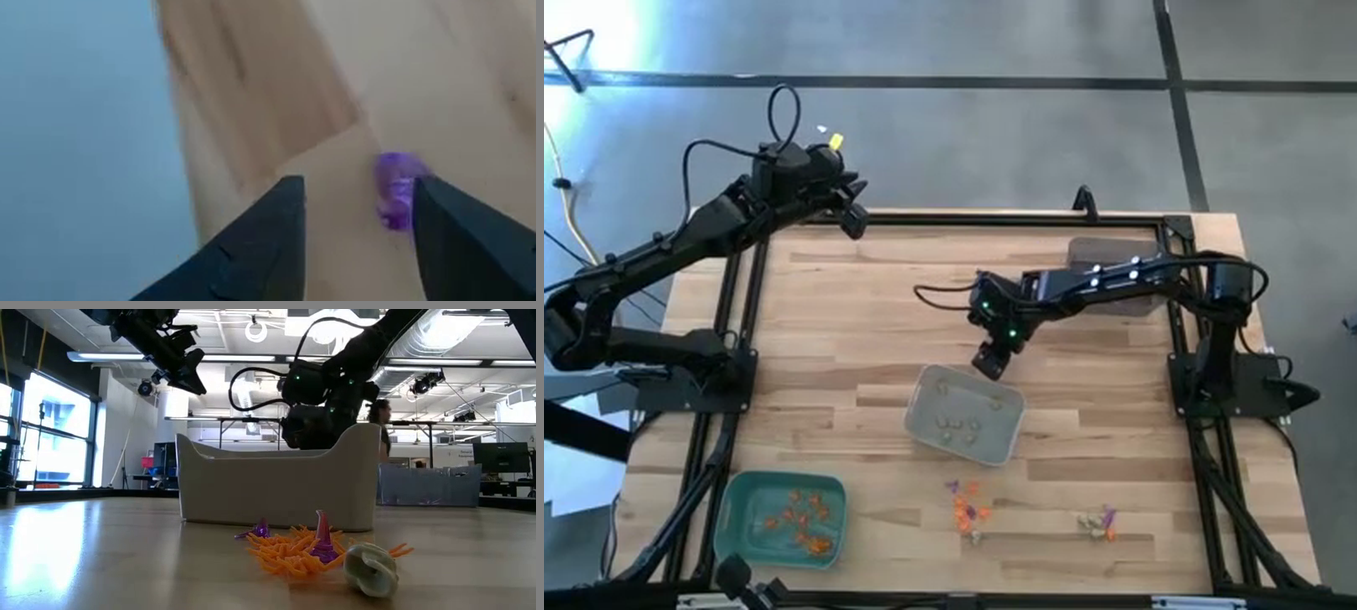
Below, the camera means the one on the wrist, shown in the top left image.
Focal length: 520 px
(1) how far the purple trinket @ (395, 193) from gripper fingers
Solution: 2.1 centimeters, roughly.
